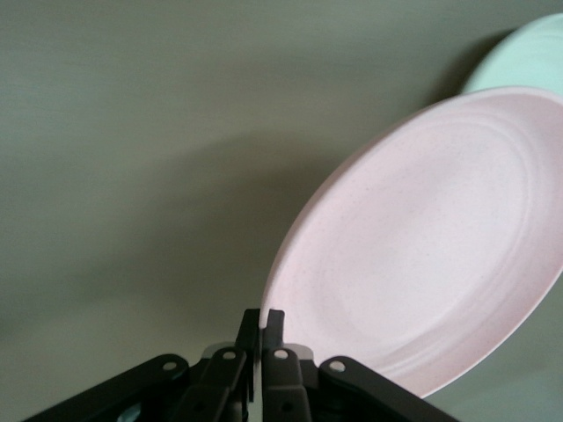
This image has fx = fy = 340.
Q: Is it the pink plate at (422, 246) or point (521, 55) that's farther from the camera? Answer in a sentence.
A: Between point (521, 55) and the pink plate at (422, 246), the one that lies farther from the camera is point (521, 55).
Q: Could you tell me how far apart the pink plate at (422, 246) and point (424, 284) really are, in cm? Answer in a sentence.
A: distance from the pink plate at (422, 246) to point (424, 284) is roughly 2.9 cm
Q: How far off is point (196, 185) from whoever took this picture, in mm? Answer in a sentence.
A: The range from the camera to point (196, 185) is 268 mm.
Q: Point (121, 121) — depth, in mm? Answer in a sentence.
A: The range from the camera to point (121, 121) is 238 mm.
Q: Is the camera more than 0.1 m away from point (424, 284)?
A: yes
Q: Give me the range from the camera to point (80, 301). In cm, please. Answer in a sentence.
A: Point (80, 301) is at a depth of 27.8 cm.
